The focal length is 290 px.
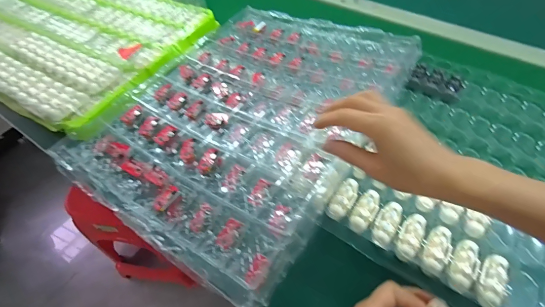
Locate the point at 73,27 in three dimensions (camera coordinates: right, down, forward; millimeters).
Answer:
(-441, -279, 638)

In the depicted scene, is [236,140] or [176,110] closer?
[236,140]

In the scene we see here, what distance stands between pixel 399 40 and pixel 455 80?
0.419 ft

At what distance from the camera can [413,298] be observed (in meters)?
0.27

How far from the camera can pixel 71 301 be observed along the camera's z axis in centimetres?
115.1

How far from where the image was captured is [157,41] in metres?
0.61

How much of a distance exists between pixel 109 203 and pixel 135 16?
0.46 meters

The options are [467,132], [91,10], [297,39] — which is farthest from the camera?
[91,10]

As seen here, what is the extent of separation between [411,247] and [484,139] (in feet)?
0.72

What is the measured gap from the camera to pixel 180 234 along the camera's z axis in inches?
13.94

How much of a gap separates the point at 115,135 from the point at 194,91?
145mm

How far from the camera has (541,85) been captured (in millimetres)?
563

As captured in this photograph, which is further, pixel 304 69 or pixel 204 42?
pixel 204 42

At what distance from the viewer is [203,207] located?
1.221 ft

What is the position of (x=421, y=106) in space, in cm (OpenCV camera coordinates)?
(25.2, -7.9, 48.5)

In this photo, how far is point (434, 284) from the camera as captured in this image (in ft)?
1.08

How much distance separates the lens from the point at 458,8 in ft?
2.85

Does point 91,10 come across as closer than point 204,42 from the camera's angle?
No

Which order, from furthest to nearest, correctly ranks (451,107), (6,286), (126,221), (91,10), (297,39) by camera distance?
(6,286)
(91,10)
(297,39)
(451,107)
(126,221)

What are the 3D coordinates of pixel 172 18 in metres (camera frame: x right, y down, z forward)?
(-0.217, -0.293, 0.627)

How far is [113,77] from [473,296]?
24.23 inches

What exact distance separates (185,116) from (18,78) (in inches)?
13.04

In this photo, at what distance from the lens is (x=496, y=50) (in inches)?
23.71
